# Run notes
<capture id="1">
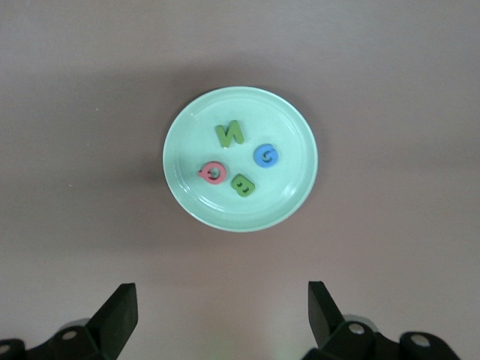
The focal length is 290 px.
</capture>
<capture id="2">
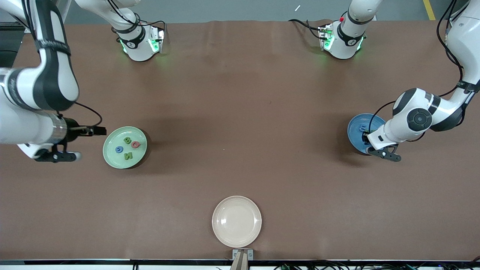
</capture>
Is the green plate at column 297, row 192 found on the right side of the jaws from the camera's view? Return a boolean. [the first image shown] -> True
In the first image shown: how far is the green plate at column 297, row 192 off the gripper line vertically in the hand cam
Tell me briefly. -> Around 0.017 m up, I think.
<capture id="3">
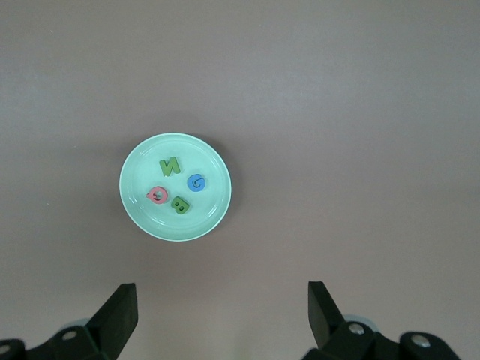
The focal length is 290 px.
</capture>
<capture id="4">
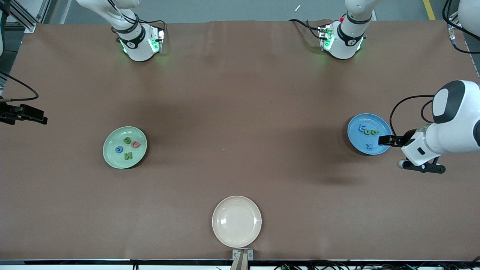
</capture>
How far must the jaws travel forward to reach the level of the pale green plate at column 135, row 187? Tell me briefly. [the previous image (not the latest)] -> 0.371 m in the pointing direction.
